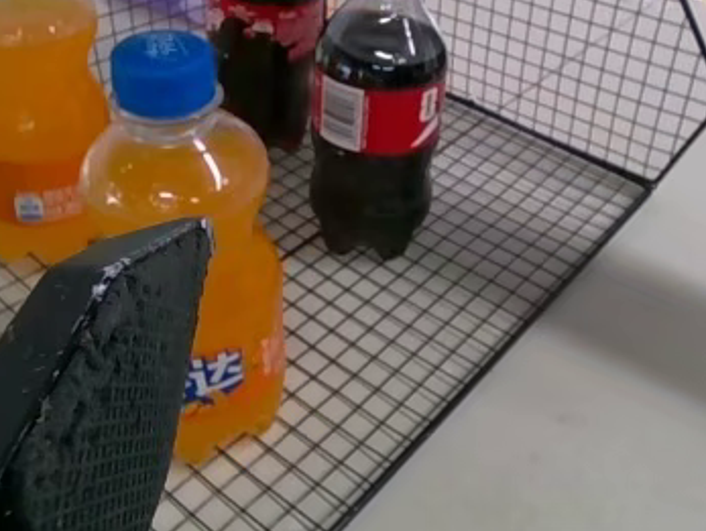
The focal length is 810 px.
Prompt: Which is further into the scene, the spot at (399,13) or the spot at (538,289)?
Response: spot at (538,289)

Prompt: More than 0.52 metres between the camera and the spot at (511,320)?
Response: nope

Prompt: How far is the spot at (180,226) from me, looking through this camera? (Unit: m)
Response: 0.094

